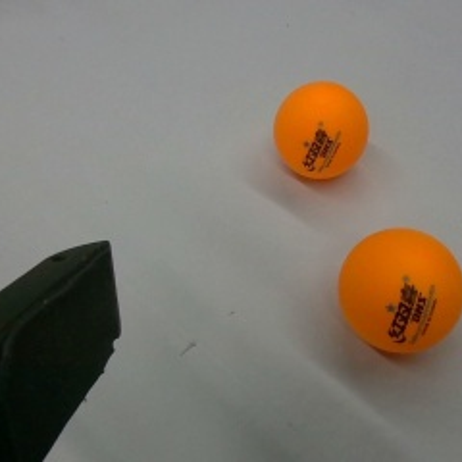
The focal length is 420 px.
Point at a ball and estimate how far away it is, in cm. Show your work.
Pixel: (403, 283)
Endpoints: (402, 230), (402, 353)
Span in pixels = 353 - 230 = 123 px
Real span ≈ 3.7 cm
Distance from the camera = focal length * real span / span in pixels = 420 * 3.7 / 123 = 12.6 cm
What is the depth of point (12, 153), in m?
0.191
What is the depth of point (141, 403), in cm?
13.4
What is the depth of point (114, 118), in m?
0.207
